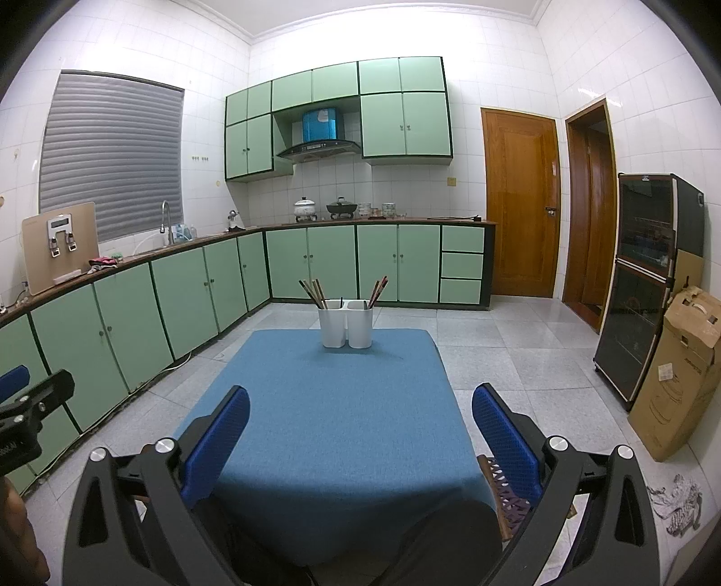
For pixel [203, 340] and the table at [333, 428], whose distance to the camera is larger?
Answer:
pixel [203, 340]
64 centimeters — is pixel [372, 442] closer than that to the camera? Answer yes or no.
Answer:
yes
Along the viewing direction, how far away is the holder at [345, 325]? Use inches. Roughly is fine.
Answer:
approx. 31 inches
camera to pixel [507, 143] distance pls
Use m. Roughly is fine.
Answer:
approx. 2.20 meters
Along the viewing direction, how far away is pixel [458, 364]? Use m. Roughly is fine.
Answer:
approx. 1.58 meters
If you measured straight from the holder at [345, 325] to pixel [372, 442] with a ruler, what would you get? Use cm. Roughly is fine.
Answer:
approx. 39 centimeters
